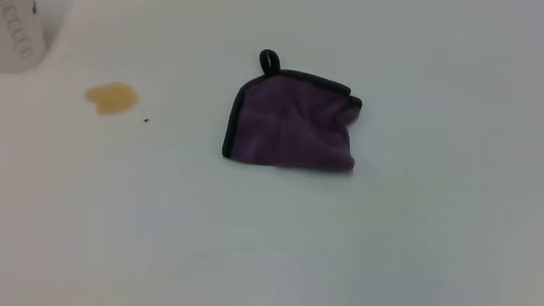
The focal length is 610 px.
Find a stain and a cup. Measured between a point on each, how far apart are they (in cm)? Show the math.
Stain: pixel (117, 98), depth ≈ 59.1 cm
Cup: pixel (21, 28), depth ≈ 56.1 cm
Gap in the image plane ≈ 9.6 cm
Depth gap = 59.1 - 56.1 = 3.0 cm
Total distance = sqrt(gap in the image plane^2 + depth gap^2) = sqrt(9.6^2 + 3.0^2) = 10.1 cm
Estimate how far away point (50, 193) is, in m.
0.53
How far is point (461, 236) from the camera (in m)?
0.54
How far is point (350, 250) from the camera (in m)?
0.52
